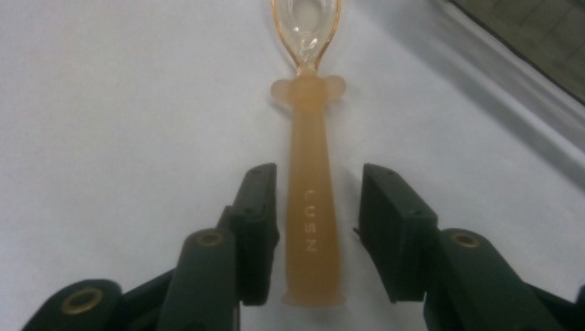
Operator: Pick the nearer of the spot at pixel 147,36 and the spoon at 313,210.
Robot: the spoon at 313,210
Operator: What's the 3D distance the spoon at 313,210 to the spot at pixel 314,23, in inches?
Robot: 3.1 in
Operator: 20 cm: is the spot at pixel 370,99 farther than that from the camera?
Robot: no
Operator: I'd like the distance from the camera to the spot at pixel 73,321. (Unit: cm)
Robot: 5.0 cm
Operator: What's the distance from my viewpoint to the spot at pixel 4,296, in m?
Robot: 0.121 m
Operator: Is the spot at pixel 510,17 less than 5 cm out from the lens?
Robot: no
